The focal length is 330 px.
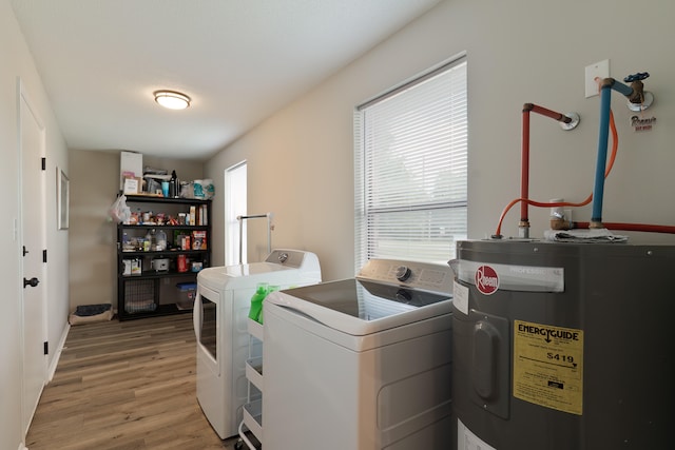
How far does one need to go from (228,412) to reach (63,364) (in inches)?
84.5

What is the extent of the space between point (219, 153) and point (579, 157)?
14.2ft

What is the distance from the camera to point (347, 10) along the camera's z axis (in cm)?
166

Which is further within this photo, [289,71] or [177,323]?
[177,323]

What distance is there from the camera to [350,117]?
2189 millimetres

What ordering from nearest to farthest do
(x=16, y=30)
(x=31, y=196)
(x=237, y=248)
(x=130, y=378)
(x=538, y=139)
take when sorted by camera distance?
1. (x=538, y=139)
2. (x=16, y=30)
3. (x=31, y=196)
4. (x=130, y=378)
5. (x=237, y=248)

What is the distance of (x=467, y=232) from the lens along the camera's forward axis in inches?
59.7

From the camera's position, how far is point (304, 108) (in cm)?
267

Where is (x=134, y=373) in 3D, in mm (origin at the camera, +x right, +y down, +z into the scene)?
(-1719, 1259, 2816)

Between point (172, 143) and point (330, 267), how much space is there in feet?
10.2

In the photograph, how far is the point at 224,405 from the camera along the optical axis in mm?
1918

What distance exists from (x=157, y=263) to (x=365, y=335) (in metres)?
4.71

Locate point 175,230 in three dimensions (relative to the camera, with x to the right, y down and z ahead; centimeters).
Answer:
(-248, 8, 509)

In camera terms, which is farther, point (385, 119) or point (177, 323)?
point (177, 323)

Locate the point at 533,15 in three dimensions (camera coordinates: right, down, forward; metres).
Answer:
(0.74, -0.80, 1.26)

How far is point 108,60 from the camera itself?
7.03ft

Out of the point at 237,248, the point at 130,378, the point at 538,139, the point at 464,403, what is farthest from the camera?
the point at 237,248

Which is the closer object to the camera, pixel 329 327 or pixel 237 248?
pixel 329 327

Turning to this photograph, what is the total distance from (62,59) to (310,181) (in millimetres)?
1768

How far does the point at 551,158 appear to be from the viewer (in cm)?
122

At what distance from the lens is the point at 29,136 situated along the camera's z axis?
211 cm

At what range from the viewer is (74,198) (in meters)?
4.56

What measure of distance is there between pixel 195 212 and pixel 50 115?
230 cm
